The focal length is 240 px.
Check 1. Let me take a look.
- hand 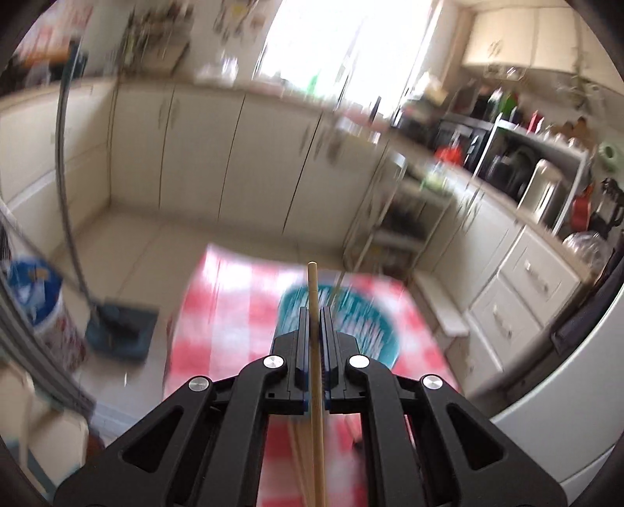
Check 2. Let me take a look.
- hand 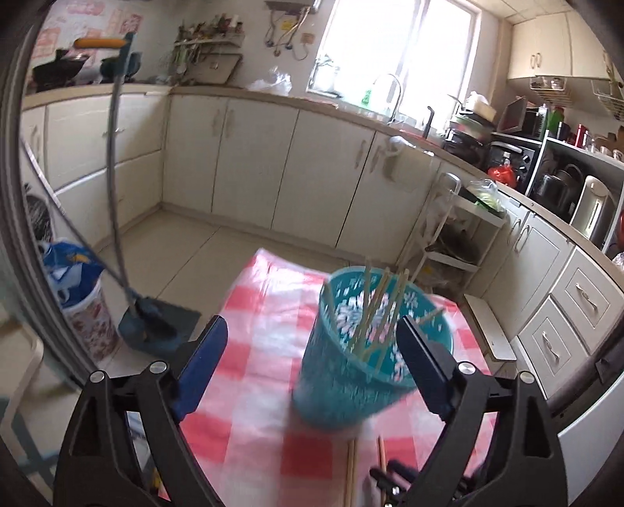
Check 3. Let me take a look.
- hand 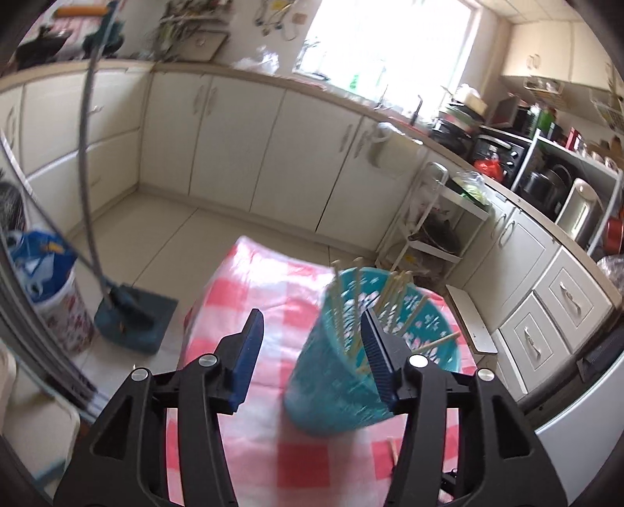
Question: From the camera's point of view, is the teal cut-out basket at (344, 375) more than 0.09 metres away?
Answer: yes

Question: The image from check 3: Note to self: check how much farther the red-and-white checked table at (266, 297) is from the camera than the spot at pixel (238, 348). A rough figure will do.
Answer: 0.26 metres

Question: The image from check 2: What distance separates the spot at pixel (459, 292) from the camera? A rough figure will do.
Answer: 1.11 metres

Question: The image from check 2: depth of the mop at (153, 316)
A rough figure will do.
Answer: 0.58 metres

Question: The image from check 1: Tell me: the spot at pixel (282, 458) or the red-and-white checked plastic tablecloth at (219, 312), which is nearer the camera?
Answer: the spot at pixel (282, 458)

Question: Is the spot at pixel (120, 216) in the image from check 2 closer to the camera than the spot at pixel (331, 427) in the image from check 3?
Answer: no

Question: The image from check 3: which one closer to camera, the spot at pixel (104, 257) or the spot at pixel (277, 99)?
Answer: the spot at pixel (104, 257)

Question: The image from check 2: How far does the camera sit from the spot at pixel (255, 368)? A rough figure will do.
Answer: 0.27 metres

